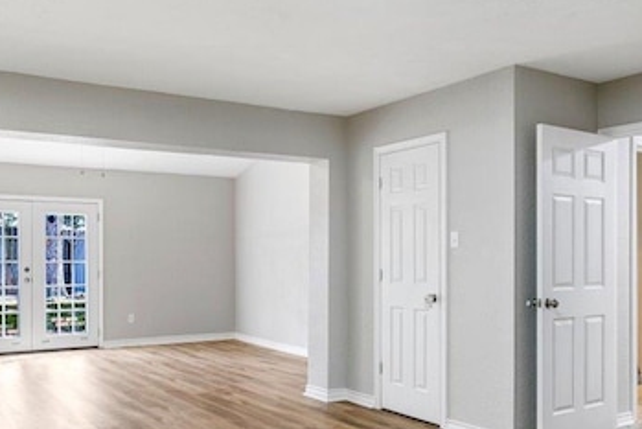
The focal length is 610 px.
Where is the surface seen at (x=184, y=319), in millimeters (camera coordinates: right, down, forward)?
(-2075, 1596, 9059)

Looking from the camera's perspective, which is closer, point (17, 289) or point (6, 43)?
point (6, 43)

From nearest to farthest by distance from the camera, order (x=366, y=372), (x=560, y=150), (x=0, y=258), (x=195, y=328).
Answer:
1. (x=560, y=150)
2. (x=366, y=372)
3. (x=0, y=258)
4. (x=195, y=328)

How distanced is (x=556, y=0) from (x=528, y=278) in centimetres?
178

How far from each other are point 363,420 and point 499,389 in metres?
1.10

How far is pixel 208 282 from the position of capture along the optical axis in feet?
30.7

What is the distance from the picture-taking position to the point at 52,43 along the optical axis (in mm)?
3491

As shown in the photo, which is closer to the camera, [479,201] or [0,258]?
[479,201]

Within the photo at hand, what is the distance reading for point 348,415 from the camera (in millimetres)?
4933

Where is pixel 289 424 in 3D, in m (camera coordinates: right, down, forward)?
(-0.24, 1.59, 4.56)

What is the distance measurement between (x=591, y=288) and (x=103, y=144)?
3.61 m

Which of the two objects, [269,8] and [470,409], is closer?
[269,8]

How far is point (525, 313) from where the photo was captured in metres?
4.24

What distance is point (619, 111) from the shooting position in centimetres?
472

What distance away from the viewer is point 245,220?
373 inches

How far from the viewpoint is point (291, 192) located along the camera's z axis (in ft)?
27.6

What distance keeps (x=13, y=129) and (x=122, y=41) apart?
1.08m

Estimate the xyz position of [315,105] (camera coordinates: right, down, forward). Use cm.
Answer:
(-7, -89, 526)

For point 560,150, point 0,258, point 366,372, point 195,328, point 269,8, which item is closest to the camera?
point 269,8

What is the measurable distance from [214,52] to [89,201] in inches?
209

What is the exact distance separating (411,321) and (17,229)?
556 centimetres

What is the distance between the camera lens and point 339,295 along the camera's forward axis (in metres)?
5.55

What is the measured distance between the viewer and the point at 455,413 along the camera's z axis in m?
4.50
